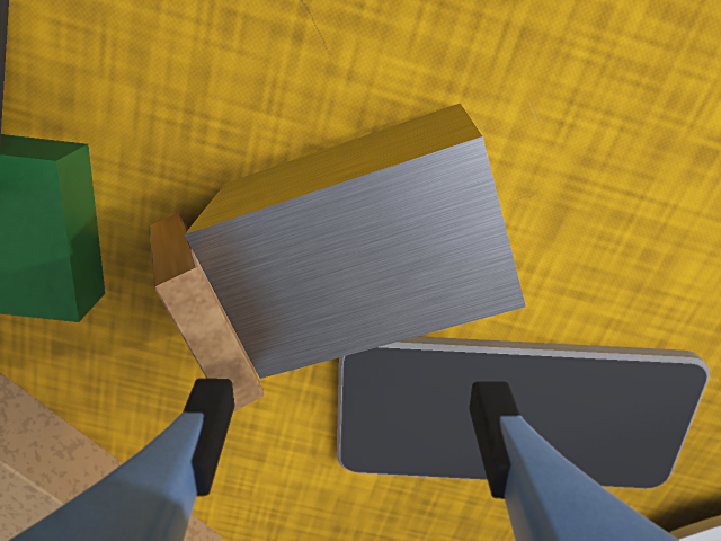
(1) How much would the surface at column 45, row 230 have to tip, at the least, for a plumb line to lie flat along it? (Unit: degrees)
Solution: approximately 90°
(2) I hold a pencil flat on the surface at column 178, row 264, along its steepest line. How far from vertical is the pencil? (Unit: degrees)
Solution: approximately 0°
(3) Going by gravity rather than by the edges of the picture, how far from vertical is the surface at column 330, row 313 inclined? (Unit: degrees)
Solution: approximately 90°
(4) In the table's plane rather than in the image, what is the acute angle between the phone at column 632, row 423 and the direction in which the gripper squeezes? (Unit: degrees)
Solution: approximately 1°
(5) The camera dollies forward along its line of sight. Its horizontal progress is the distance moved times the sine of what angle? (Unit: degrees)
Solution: approximately 27°
